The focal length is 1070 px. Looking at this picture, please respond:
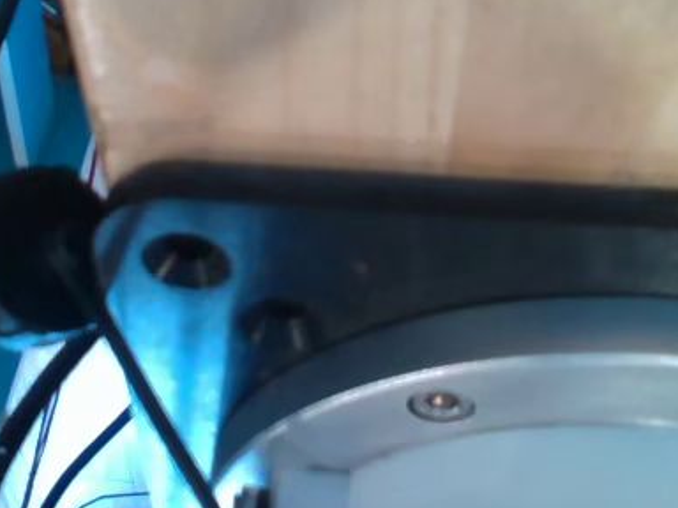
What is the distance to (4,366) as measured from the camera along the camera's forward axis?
1.050m

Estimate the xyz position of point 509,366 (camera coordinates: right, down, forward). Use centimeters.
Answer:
(2.1, 1.4, 13.4)

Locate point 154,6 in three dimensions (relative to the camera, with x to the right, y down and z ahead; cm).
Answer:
(-1.9, -2.6, 11.1)

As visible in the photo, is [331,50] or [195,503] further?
[195,503]

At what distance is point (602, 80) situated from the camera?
115mm

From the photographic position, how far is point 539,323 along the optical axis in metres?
0.131

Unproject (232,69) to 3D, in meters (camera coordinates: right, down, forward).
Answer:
(-0.012, -0.020, 0.117)

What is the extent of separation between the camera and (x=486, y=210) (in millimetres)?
126

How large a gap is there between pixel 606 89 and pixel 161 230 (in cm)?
5.4

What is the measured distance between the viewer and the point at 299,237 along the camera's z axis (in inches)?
5.13

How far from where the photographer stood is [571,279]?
13.2cm

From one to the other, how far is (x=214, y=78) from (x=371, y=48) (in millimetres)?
18

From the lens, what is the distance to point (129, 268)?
138 mm

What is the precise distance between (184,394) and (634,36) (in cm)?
8.4

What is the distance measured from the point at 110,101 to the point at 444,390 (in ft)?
0.184

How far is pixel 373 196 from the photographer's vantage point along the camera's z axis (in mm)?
127

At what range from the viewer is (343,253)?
0.433 feet

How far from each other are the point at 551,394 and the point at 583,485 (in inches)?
0.46

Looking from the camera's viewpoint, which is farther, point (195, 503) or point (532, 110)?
point (195, 503)

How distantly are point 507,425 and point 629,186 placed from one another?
35 millimetres
